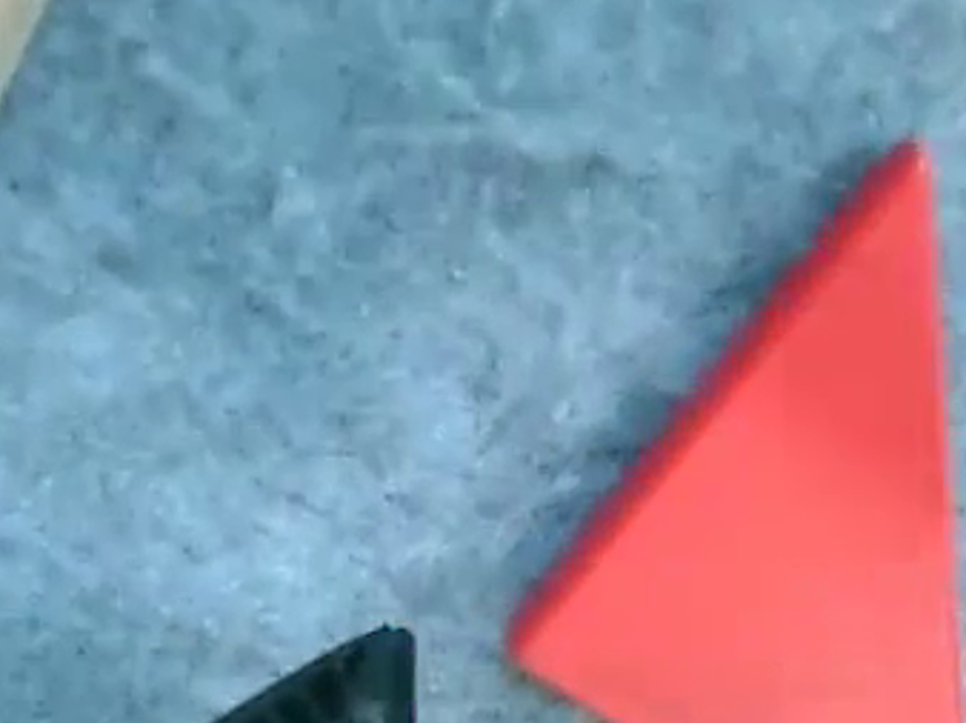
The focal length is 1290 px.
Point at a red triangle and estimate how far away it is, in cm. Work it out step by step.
Position in the image: (753, 610)
Edges: (562, 563), (953, 540)
Size in pixels = sqrt((953 - 562)^2 + (563 - 540)^2) = 392 px
Actual size: about 4.2 cm
Depth = focal length * actual size / size in pixels = 1290 * 4.2 / 392 = 13.8 cm
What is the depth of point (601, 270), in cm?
13.2
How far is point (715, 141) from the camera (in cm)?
12.8
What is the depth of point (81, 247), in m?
0.132
